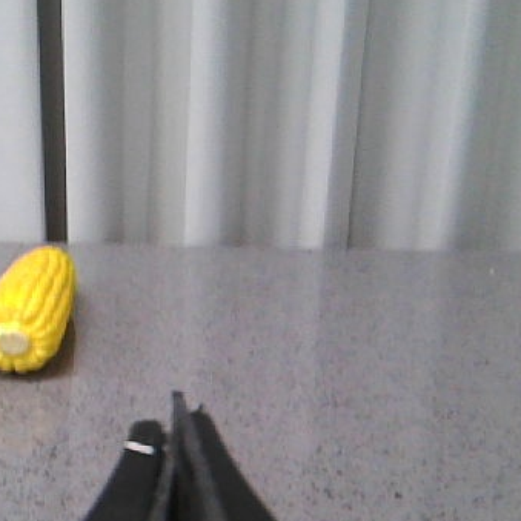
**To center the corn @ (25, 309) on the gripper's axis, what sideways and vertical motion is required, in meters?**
Move 0.082 m to the left and 0.101 m down.

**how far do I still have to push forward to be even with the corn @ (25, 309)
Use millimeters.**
Something like 294 mm.

